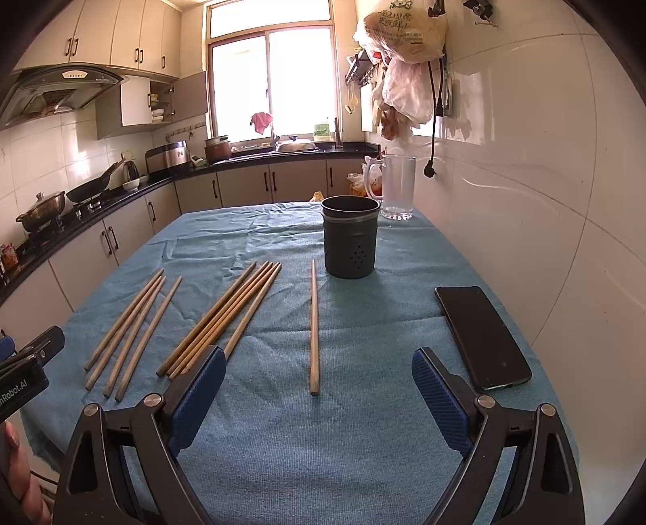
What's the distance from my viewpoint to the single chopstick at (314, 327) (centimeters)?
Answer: 26.2 cm.
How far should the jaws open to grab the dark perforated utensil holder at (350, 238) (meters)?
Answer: 0.072 m.
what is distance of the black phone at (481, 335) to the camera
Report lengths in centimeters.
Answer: 22.7 cm.
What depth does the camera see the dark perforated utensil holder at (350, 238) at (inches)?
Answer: 12.5 in.
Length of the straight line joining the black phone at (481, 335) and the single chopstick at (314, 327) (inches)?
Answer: 7.4 in.
